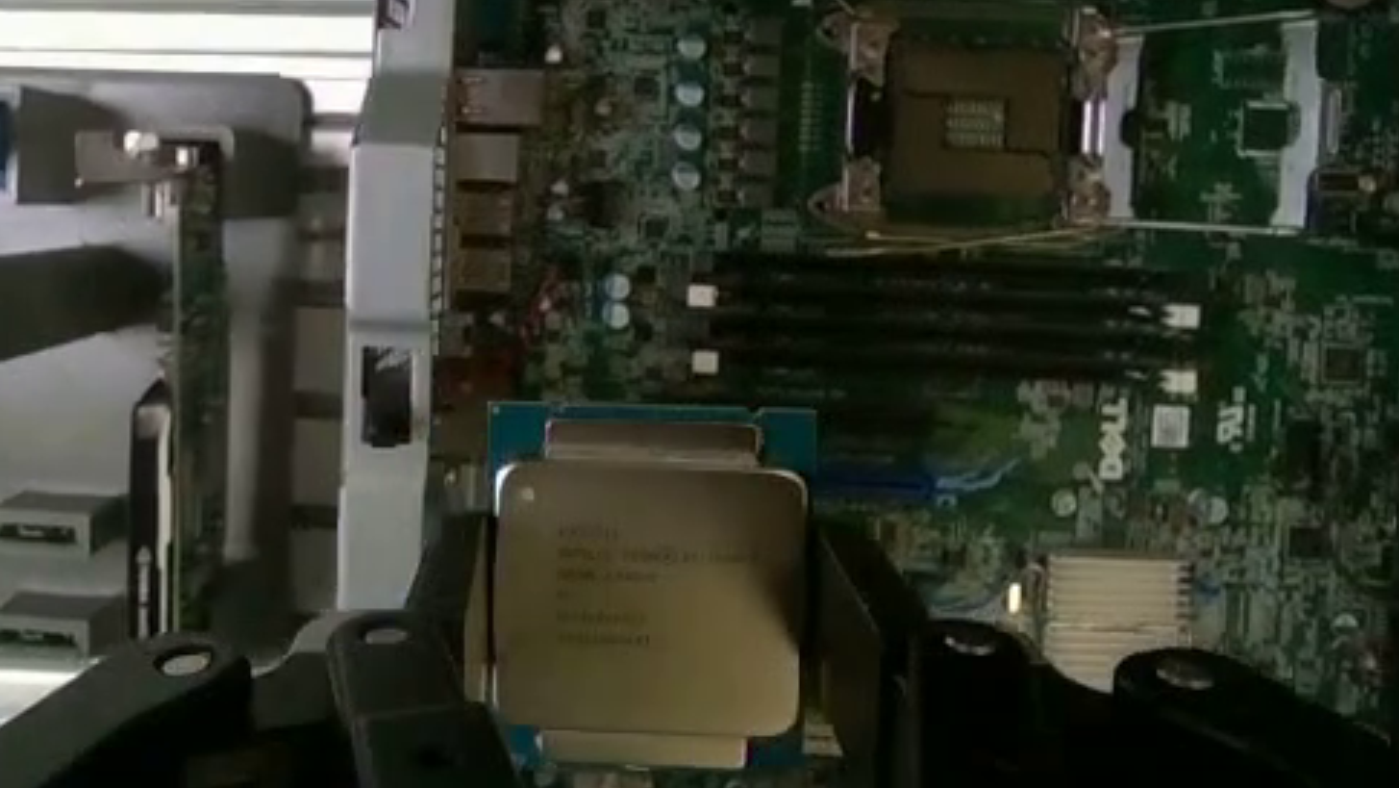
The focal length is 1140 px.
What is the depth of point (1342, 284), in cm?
36.3
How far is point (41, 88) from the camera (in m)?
0.395
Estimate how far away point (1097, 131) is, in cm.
35.7
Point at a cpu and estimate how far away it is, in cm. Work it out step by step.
Position in the image: (644, 598)
Endpoints: (644, 769), (652, 411)
Size in the image = √((652 - 644)² + (769 - 411)²) = 358 px
True size ≈ 4.3 cm
Distance = focal length × true size / size in the image = 1140 × 4.3 / 358 = 13.7 cm
